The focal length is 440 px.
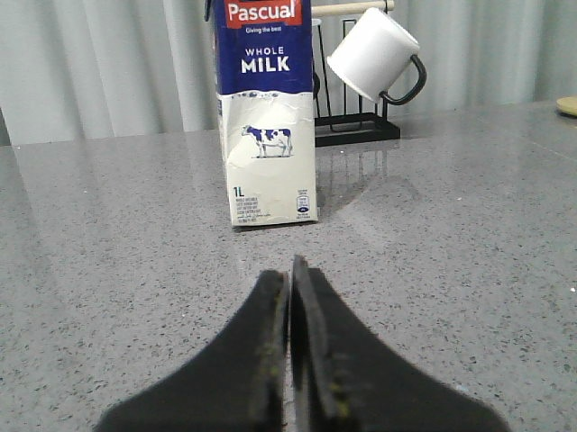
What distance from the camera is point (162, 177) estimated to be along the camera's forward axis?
523 mm

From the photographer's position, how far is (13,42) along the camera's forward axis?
0.69 metres

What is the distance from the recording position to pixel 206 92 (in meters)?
0.74

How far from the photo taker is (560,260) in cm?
29.4

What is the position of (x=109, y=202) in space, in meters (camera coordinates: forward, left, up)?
(0.461, 0.186, -0.006)

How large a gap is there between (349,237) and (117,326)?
0.18 meters

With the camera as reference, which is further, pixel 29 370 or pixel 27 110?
pixel 27 110

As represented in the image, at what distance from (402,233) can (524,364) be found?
14.6 centimetres

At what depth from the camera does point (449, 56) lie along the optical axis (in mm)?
752

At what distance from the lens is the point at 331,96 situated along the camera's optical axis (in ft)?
2.40

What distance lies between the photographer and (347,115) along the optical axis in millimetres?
712

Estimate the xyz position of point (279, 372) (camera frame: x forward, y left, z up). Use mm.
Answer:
(78, 2, -31)

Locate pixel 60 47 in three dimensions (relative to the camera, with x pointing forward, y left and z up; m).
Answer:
(0.708, 0.363, 0.237)

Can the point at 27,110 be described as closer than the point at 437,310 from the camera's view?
No

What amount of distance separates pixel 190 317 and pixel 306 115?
6.69 inches

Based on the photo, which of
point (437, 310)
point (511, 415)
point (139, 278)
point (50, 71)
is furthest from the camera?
point (50, 71)

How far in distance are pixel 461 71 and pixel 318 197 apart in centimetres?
47.5

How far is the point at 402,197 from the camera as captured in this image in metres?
0.41

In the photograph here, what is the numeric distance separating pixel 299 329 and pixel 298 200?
0.871ft

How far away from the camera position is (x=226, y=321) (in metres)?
0.26

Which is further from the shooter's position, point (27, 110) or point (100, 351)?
point (27, 110)

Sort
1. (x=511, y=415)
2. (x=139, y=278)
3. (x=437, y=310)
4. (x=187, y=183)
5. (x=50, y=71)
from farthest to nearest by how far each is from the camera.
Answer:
(x=50, y=71), (x=187, y=183), (x=139, y=278), (x=437, y=310), (x=511, y=415)
